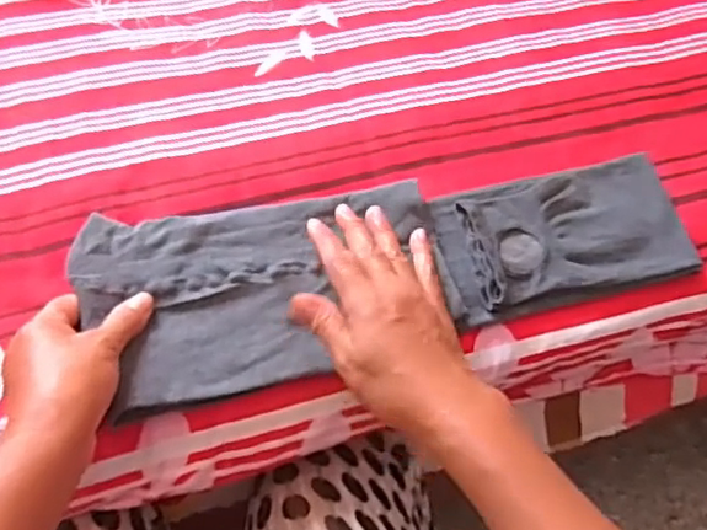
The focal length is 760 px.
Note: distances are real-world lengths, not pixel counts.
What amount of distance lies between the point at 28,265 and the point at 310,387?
219 mm

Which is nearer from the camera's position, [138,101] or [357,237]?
[357,237]

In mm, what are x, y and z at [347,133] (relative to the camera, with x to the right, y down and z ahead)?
(-5, -107, 600)

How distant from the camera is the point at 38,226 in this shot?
1.839 feet

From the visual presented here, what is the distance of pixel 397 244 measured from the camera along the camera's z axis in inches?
21.58

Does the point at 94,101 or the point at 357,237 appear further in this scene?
the point at 94,101

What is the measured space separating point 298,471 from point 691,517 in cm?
60.7

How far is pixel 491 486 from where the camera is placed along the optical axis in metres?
0.423

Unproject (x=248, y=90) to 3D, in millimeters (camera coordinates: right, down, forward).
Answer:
(-89, -149, 629)

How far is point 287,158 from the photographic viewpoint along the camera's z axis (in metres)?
0.594

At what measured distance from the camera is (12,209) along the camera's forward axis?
56.3 cm

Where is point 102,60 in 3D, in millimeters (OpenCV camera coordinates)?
(-213, -174, 630)

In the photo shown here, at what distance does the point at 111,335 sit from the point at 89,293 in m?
0.047

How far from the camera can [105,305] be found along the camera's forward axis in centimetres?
51.2

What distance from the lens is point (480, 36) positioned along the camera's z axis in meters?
0.668

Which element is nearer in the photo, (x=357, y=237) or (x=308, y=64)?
(x=357, y=237)

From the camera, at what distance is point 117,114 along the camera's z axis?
60.6cm

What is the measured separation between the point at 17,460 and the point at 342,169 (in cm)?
30.6

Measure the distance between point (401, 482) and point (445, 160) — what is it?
24.8cm

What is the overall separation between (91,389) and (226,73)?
30.4 cm

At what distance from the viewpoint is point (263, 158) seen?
1.938ft
